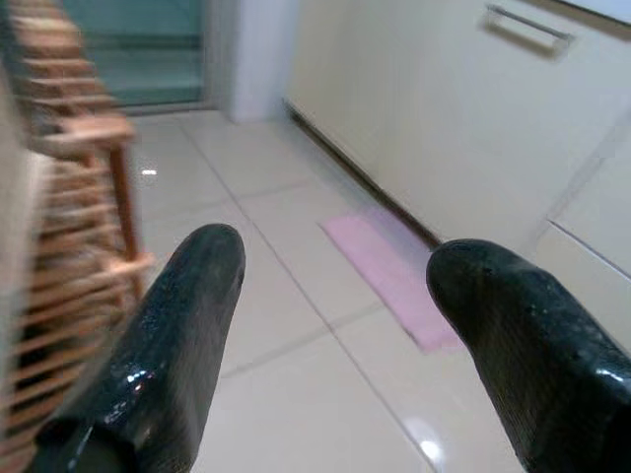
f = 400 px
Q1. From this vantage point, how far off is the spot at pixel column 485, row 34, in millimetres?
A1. 858 millimetres.

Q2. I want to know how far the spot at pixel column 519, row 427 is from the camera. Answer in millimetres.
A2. 71 millimetres.

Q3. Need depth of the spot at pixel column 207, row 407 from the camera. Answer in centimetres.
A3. 7.4 centimetres.

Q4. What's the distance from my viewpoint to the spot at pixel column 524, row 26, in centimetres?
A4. 79.3 centimetres.

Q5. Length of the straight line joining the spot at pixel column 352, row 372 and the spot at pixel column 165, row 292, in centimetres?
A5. 85.4 centimetres.

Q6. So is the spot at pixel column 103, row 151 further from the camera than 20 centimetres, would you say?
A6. Yes.

